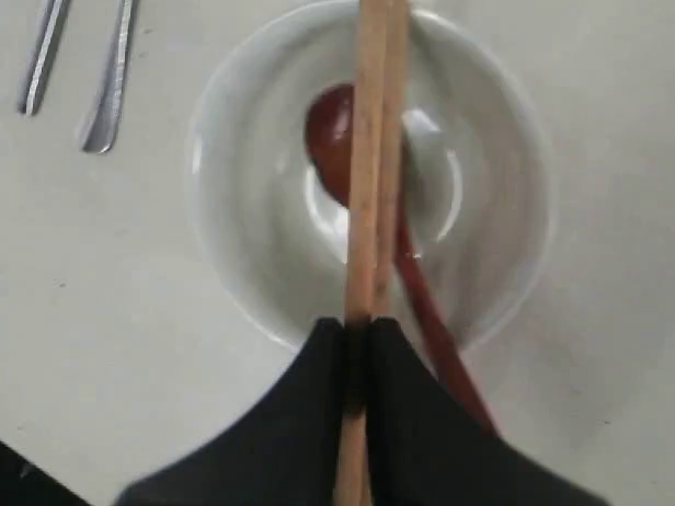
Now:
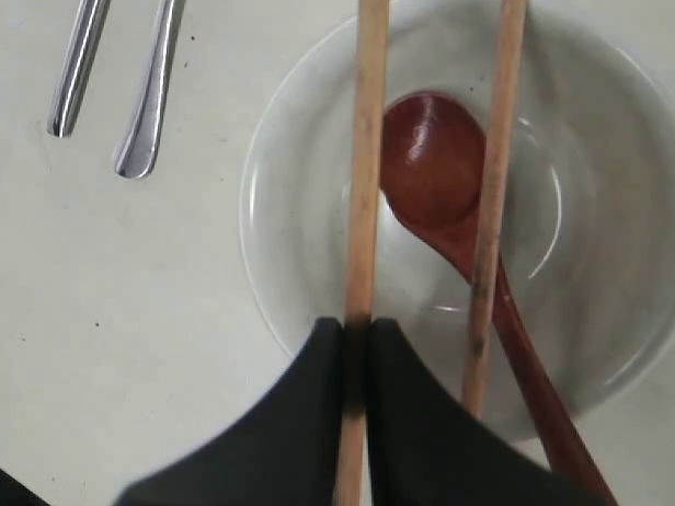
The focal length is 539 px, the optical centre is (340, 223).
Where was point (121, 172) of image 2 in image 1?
[84, 148]
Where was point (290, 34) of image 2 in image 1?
[237, 30]
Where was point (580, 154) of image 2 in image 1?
[473, 139]
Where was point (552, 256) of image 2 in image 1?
[453, 224]
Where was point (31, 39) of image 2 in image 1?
[0, 27]
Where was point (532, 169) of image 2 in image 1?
[437, 151]
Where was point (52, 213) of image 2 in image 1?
[19, 186]
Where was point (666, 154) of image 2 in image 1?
[525, 139]
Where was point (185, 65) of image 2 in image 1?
[140, 55]
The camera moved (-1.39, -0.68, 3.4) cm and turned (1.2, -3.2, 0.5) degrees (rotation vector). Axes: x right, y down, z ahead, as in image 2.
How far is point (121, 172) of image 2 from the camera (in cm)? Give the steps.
Match in image 1: (84, 148)
Lens distortion: small
Corrected for the turn = (84, 148) rotated by (-1.2, 3.2, -0.5) degrees = (120, 163)
Shift in y = 163 − 172 = -9 px, too small to triangulate
Depth ≈ 24.5 cm
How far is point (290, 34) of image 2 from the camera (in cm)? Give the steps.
Match in image 1: (237, 30)
Lens distortion: small
Corrected for the turn = (237, 30) rotated by (-1.2, 3.2, -0.5) degrees = (267, 45)
Shift in x = 267 − 290 = -23 px
Pixels from centre = 267 − 340 = -73 px
Depth = (focal length × move right − pixels from centre × move ahead) / shift = (539 × (-1.39) − (-73) × 3.4) / (-23) = (-749.21 − (-248.2)) / (-23) = -501.01 / (-23) = 21.8 cm
